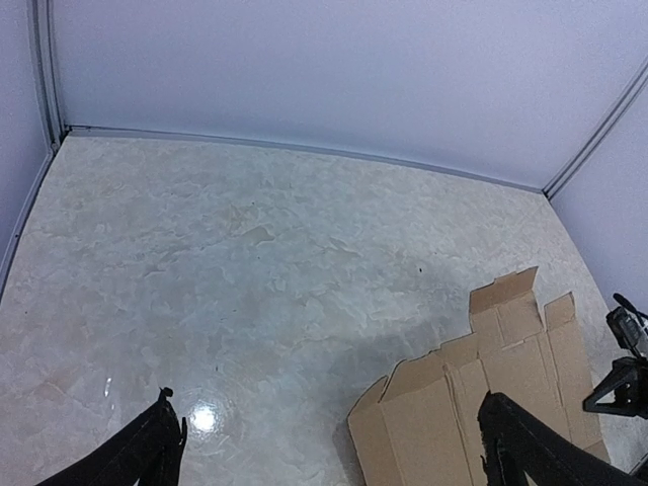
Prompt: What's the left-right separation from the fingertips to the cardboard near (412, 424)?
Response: 8.6 centimeters right

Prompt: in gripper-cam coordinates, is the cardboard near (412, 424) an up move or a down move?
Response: down

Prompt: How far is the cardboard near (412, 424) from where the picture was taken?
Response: 31.8 centimeters

